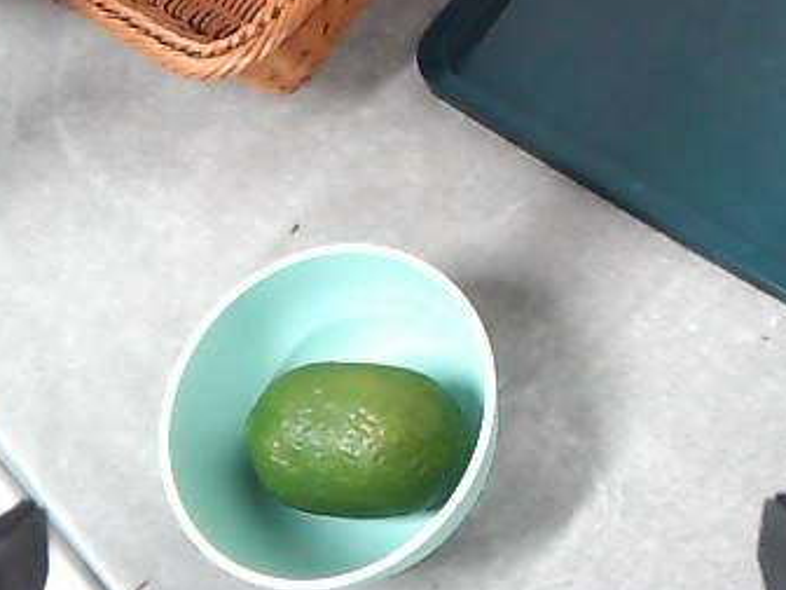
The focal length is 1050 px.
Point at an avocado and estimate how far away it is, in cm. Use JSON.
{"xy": [359, 438], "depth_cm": 34.2}
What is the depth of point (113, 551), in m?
0.41
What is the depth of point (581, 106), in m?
0.43
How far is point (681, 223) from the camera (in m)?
0.39
